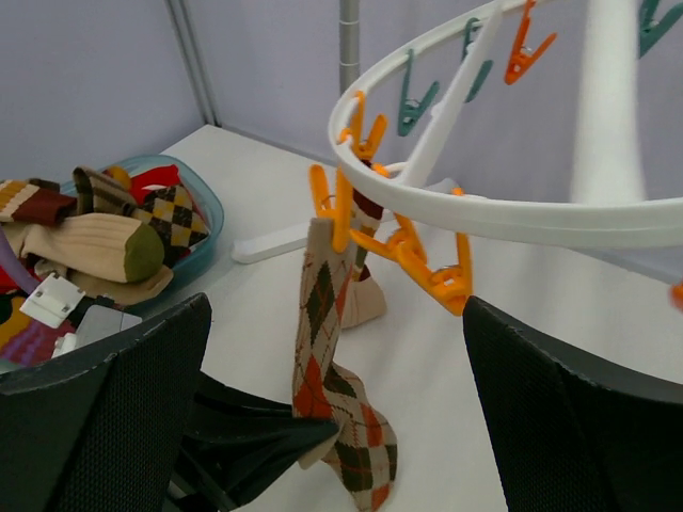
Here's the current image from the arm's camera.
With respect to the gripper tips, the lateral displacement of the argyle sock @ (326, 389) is 0.4 inches to the left.
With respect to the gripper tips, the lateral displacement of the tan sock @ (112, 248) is 10.0 inches to the left.
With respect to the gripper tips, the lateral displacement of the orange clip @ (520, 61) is 6.7 inches to the right.
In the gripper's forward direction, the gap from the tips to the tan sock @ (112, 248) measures 8.6 inches.
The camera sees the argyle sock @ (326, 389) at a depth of 11.3 inches.
